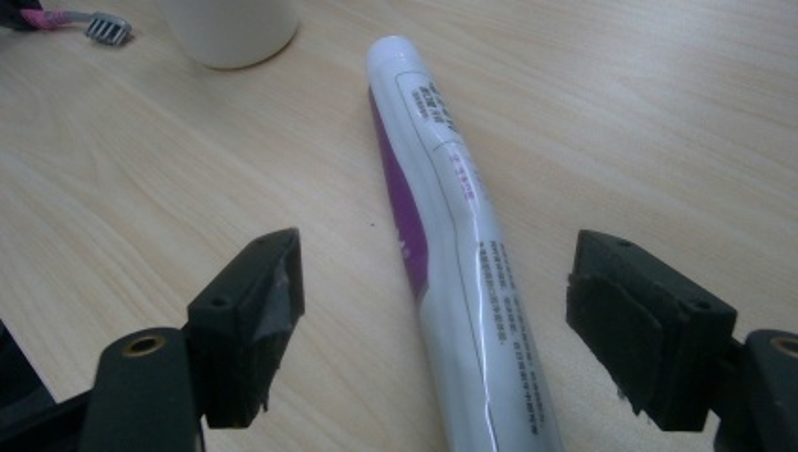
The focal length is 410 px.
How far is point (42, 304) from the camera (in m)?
0.167
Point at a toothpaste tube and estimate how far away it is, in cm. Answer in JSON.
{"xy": [494, 400], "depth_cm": 10.0}
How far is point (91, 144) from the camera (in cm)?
21.6
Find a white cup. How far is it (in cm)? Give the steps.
Pixel: (230, 32)
Edges: (175, 33), (292, 33)
Apparent size = 292 - 175 = 117 px
Real size: about 6.2 cm
Distance = focal length * real size / apparent size = 410 * 6.2 / 117 = 21.7 cm
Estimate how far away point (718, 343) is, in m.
0.064
